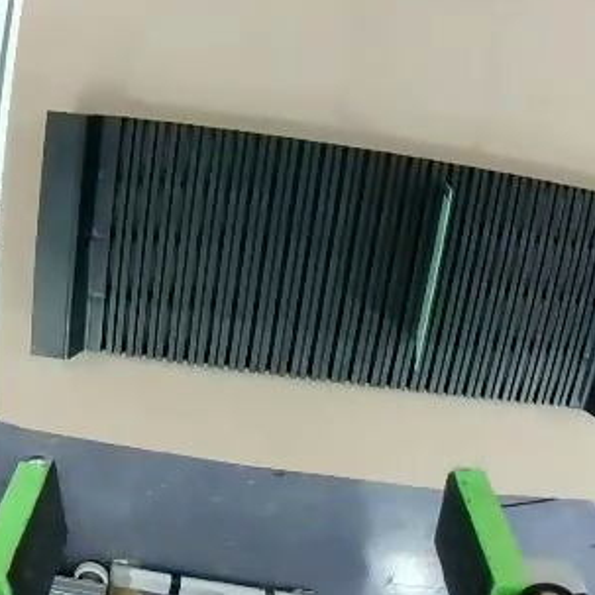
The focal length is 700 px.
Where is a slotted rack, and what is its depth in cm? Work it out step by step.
Location: (220, 270)
Endpoints: (339, 381), (365, 151)
Size in pixels = √((365 - 339)² + (381 - 151)²) = 231 px
Actual size ≈ 17.5 cm
Depth = focal length · actual size / size in pixels = 700 · 17.5 / 231 = 53.0 cm
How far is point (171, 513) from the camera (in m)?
1.598
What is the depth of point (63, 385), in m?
0.557
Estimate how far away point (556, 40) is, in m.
0.485
